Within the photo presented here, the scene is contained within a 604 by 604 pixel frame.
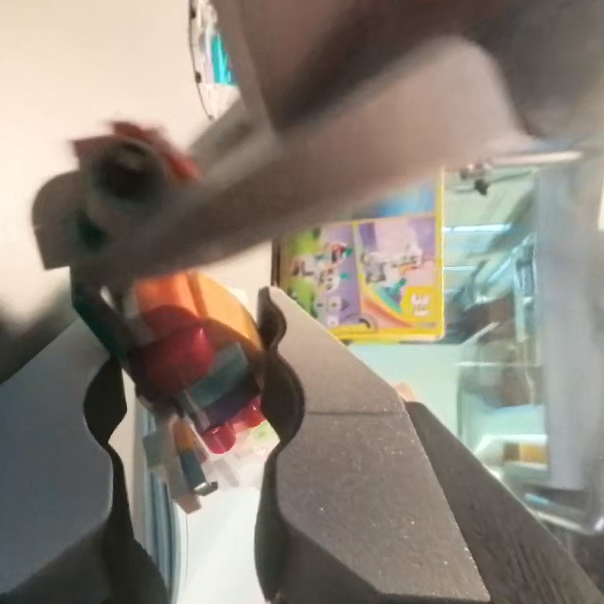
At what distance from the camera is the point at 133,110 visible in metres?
0.168

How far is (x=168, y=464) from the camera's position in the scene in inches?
3.93

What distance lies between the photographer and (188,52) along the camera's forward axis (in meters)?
0.226

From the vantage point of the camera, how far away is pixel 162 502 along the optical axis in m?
0.171

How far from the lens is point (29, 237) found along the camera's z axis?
0.107 metres

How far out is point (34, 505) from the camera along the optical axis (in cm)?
6.6
